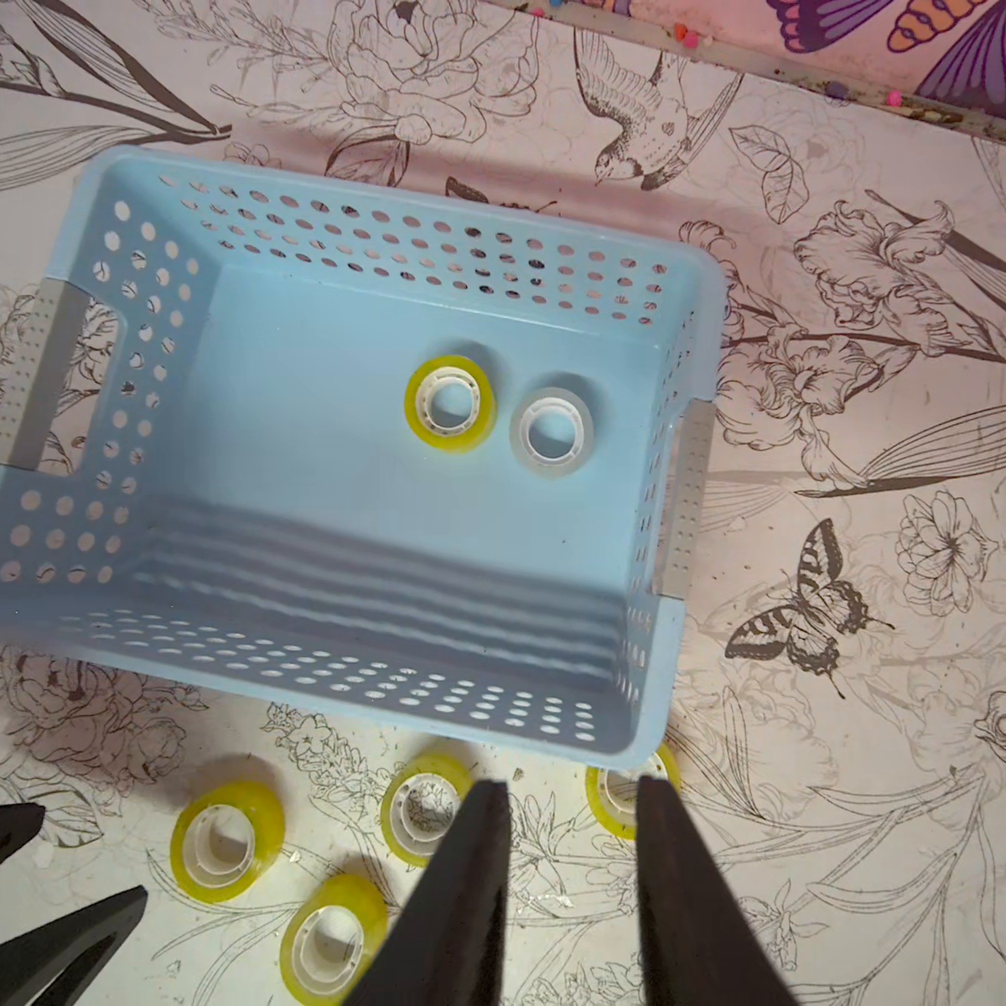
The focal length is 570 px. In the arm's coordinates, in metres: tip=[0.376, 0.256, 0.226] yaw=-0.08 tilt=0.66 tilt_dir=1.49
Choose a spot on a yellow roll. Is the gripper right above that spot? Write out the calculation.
Yellow roll: at (449, 403)
Going straight down, the gripper lands at: (576, 679)
Gap right in the image ≈ -0.073 m
Gap up in the image ≈ 0.142 m
Image right, in the arm's axes = (cos(yaw), sin(yaw)) = (cos(-0.08), sin(-0.08)) = (0.997, -0.080)
Image up, in the arm's axes = (-sin(yaw), cos(yaw)) = (0.080, 0.997)
Move = gap right · image right + gap up · image up = -0.073 · (0.997, -0.080) + 0.142 · (0.080, 0.997) = (-0.061, 0.147) m
New position = tip + move = (0.376, 0.256) + (-0.061, 0.147) = (0.315, 0.403) m
Distance to move = √((-0.061)² + 0.147²) = 0.159 m
Lined up (within 0.02 m)? 0.159 ≥ 0.02, so no
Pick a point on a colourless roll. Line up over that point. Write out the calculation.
Colourless roll: at (552, 430)
Going straight down, the gripper lands at: (576, 679)
Gap right in the image ≈ -0.013 m
Gap up in the image ≈ 0.127 m
Image right, in the arm's axes = (cos(yaw), sin(yaw)) = (cos(-0.08), sin(-0.08)) = (0.997, -0.080)
Image up, in the arm's axes = (-sin(yaw), cos(yaw)) = (0.080, 0.997)
Move = gap right · image right + gap up · image up = -0.013 · (0.997, -0.080) + 0.127 · (0.080, 0.997) = (-0.003, 0.128) m
New position = tip + move = (0.376, 0.256) + (-0.003, 0.128) = (0.373, 0.384) m
Distance to move = √((-0.003)² + 0.128²) = 0.128 m
Lined up to begin with (within 0.02 m)? 0.128 ≥ 0.02, so no
